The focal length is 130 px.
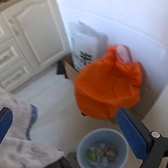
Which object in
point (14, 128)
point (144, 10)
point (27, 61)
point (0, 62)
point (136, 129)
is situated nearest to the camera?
point (136, 129)

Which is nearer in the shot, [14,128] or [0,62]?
[14,128]

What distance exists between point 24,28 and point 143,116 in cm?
106.6

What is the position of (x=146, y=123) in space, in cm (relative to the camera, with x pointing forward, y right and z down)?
(55.9, 32.3, 20.3)

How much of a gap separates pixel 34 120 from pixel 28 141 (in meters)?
0.16

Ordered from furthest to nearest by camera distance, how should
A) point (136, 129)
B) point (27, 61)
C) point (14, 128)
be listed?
point (27, 61)
point (14, 128)
point (136, 129)

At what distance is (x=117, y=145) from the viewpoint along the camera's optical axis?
2.062 feet

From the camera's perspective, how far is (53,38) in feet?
3.26

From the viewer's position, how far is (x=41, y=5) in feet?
2.41

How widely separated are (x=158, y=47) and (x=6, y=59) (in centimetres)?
98.1

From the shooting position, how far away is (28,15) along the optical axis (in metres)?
0.73

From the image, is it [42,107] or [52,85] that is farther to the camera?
[52,85]

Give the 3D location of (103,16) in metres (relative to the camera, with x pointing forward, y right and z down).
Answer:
(0.558, 0.110, -0.331)

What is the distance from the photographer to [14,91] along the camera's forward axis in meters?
1.05

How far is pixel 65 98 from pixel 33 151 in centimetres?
74.3

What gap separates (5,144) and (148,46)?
1.915ft

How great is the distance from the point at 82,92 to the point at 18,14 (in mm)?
670

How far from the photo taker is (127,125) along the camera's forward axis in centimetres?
9.4

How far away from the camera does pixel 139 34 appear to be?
0.46 m

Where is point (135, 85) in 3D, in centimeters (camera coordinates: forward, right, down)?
(55.9, 24.4, 1.0)

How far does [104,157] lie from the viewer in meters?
0.67

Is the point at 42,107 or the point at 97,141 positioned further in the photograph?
the point at 42,107

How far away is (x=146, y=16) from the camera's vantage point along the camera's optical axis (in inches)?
14.89
